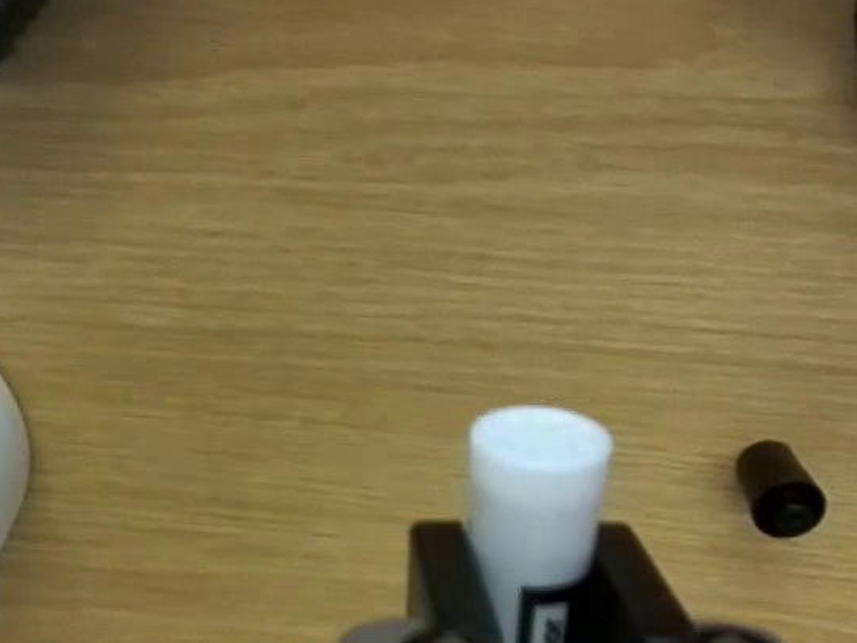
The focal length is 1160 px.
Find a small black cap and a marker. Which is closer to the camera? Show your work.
Small black cap: pixel (778, 488), depth: about 29.5 cm
Marker: pixel (538, 497), depth: about 14.9 cm
Depths: 14.9 < 29.5
Closer: marker
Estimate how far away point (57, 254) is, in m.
0.293
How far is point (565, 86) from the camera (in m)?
0.268
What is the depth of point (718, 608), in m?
0.340
